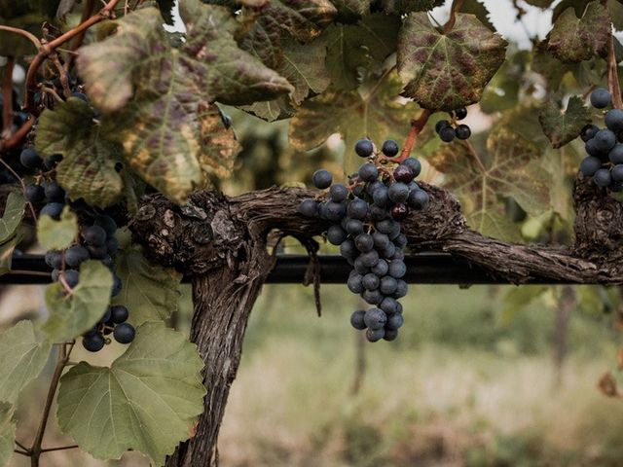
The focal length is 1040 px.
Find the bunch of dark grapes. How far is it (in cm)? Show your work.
Pixel: (82, 248)
Endpoints: (31, 147), (121, 341)
Apparent span = √((121 - 31)² + (341 - 147)²) = 214 px
True span ≈ 14.6 cm
Distance from the camera = focal length · true span / apparent span = 1040 · 14.6 / 214 = 71.0 cm
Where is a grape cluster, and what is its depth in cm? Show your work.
Pixel: (373, 231)
Endpoints: (365, 139), (377, 340)
Apparent span = √((377 - 365)² + (340 - 139)²) = 201 px
True span ≈ 14.2 cm
Distance from the camera = focal length · true span / apparent span = 1040 · 14.2 / 201 = 73.5 cm
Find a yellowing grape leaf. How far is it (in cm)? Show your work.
Pixel: (352, 118)
Endpoints: (289, 129), (417, 107)
Apparent span = √((417 - 289)² + (129 - 107)²) = 130 px
True span ≈ 11.6 cm
Distance from the camera = focal length · true span / apparent span = 1040 · 11.6 / 130 = 92.8 cm
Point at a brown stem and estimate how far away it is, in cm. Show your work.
Pixel: (48, 404)
Endpoints: (31, 466), (64, 344)
Apparent span = √((64 - 31)² + (466 - 344)²) = 126 px
True span ≈ 9.2 cm
Distance from the camera = focal length · true span / apparent span = 1040 · 9.2 / 126 = 75.9 cm
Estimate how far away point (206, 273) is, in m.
0.79
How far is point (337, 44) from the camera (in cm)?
85.6
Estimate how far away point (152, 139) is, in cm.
62.6
